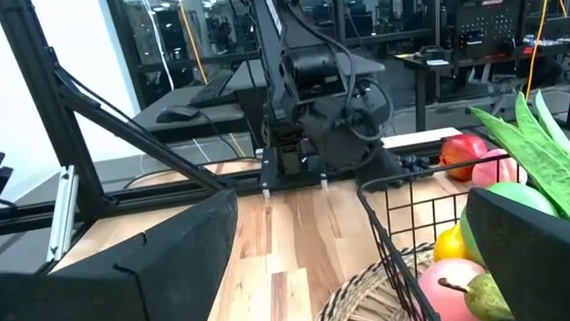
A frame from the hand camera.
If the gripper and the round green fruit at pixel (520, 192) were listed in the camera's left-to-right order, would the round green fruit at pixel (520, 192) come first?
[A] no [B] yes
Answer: A
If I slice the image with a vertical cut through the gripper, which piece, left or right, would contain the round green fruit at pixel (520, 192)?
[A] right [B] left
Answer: A
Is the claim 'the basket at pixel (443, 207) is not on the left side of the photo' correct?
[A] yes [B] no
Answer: A
